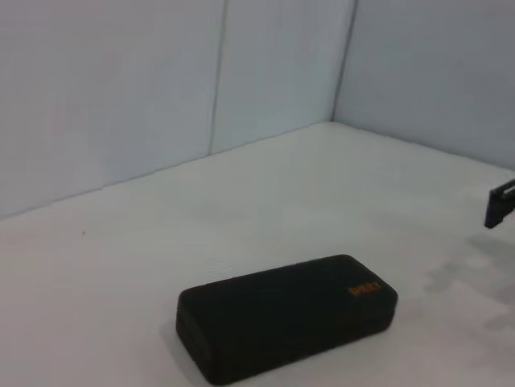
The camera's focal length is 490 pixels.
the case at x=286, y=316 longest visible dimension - 0.167 m
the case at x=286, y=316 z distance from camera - 0.339 m
